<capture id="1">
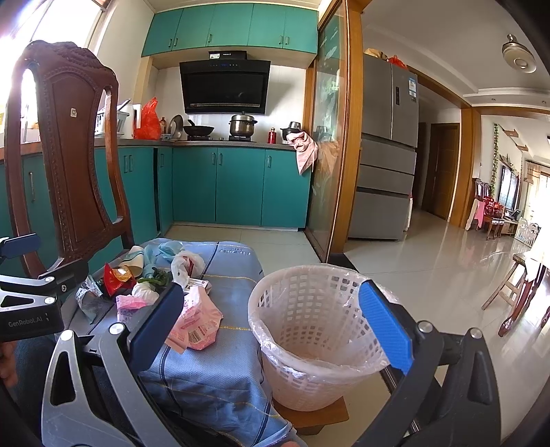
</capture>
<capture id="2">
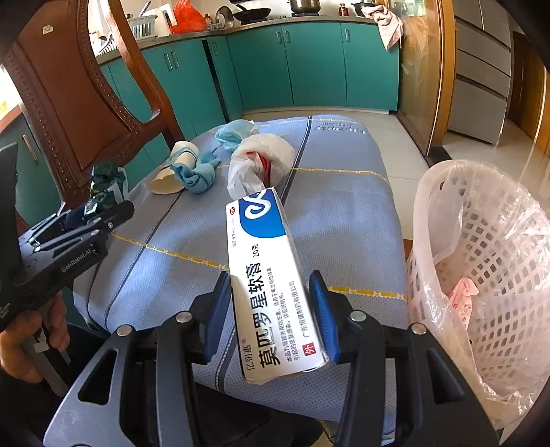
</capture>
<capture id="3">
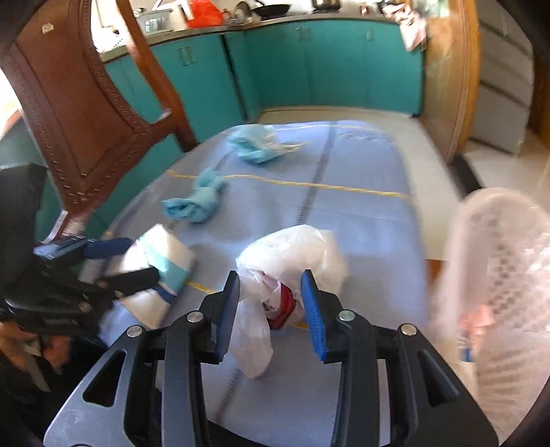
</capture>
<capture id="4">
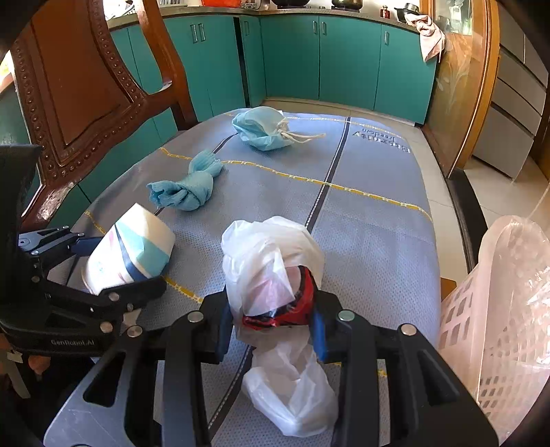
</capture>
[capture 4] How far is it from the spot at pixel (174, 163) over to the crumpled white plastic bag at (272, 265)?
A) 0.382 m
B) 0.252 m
B
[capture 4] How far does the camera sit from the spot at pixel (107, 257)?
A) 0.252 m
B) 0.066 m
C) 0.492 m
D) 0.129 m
D
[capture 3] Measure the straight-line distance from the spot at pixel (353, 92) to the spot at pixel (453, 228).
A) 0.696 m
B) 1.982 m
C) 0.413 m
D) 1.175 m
D
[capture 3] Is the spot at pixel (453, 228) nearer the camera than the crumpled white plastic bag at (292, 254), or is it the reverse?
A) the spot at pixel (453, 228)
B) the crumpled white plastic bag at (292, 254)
B
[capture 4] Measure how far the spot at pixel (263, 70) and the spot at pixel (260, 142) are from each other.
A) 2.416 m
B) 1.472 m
B
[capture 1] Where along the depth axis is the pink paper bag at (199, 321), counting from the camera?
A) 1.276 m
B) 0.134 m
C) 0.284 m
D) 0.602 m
C
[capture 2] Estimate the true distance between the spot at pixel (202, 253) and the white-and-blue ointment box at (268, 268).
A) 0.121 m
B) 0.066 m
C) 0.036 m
A
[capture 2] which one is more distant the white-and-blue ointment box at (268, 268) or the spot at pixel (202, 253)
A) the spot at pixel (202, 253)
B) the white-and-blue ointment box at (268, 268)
A
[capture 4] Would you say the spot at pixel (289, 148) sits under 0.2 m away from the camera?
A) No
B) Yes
A
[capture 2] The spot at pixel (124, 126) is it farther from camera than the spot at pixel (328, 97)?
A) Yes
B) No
B
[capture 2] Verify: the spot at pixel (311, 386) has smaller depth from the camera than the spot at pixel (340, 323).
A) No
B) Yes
A
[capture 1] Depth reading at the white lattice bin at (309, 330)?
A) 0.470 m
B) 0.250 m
A
